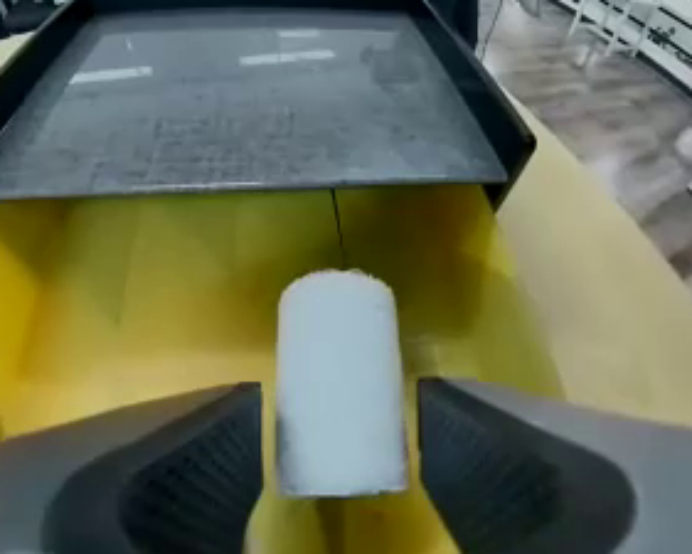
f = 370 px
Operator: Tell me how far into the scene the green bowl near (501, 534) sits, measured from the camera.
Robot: I can't spot any green bowl.
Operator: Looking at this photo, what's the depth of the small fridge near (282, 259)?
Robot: I don't see a small fridge.
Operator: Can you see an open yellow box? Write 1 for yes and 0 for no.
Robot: 1
